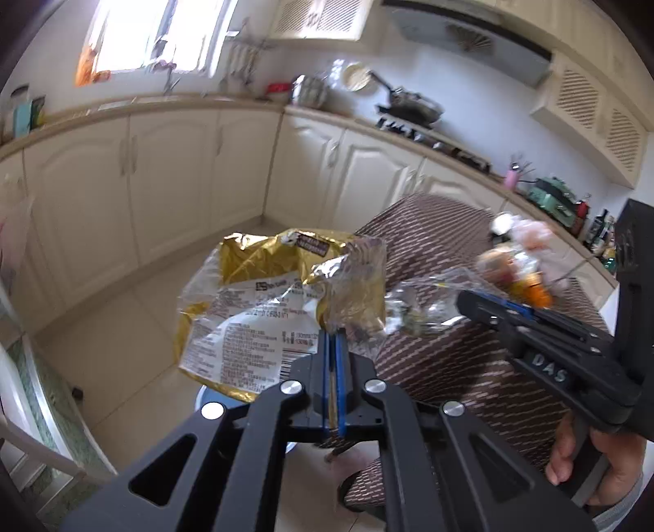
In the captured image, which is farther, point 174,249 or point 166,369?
point 174,249

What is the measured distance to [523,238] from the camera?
0.278 m

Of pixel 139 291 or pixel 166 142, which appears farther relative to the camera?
pixel 139 291

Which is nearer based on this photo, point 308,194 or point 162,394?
point 162,394

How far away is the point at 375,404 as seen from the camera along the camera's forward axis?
7.3cm

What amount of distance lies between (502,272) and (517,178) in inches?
52.36

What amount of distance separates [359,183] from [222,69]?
1.251 m

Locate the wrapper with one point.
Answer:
(425, 303)

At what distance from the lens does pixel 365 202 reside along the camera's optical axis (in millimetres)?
1204

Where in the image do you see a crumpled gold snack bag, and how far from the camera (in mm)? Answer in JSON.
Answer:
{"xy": [261, 311], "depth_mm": 130}

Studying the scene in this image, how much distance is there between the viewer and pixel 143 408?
0.555 meters

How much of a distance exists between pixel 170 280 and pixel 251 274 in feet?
3.699

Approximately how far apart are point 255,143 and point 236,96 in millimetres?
664

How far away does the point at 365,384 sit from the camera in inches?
3.18

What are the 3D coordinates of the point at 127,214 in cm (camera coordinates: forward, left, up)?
(73.4, 79.5, 23.0)

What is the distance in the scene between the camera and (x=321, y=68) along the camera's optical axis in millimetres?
1431

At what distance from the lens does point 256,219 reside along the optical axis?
5.045 feet

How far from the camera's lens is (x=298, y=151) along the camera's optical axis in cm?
125.7

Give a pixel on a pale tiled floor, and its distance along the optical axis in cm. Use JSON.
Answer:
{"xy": [122, 327], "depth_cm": 73.7}

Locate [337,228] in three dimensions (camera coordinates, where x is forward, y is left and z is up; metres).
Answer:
(1.351, -0.043, 0.237)
